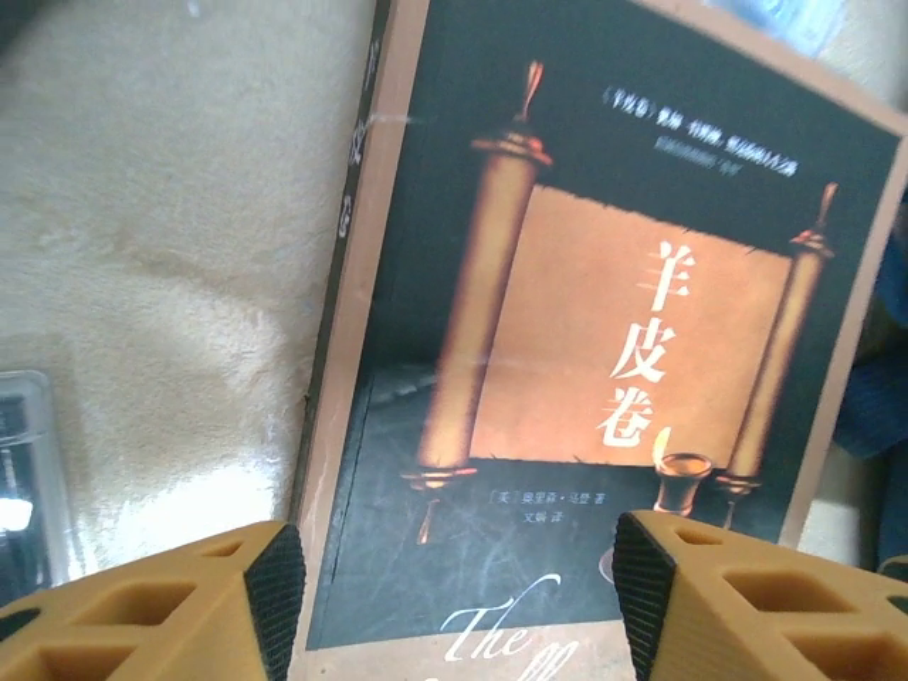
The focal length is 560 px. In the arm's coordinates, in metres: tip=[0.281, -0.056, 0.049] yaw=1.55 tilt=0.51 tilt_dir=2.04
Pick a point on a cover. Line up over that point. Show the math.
Cover: pixel (426, 470)
Going straight down, the gripper lands at: (407, 485)
Offset right in the picture ≈ 0.005 m
Offset up in the picture ≈ 0.002 m
Picture right, in the arm's axes = (cos(yaw), sin(yaw)) = (cos(1.55), sin(1.55)) = (0.021, 1.000)
Picture up, in the arm's axes = (-sin(yaw), cos(yaw)) = (-1.000, 0.021)
Move = offset right × picture right + offset up × picture up = 0.005 × (0.021, 1.000) + 0.002 × (-1.000, 0.021) = (-0.002, 0.005) m
Target = tip + move = (0.281, -0.056) + (-0.002, 0.005) = (0.279, -0.051) m
Length of the move = √((-0.002)² + 0.005²) = 0.005 m
Lined up before moving (within 0.02 m)? 0.005 < 0.02, so yes
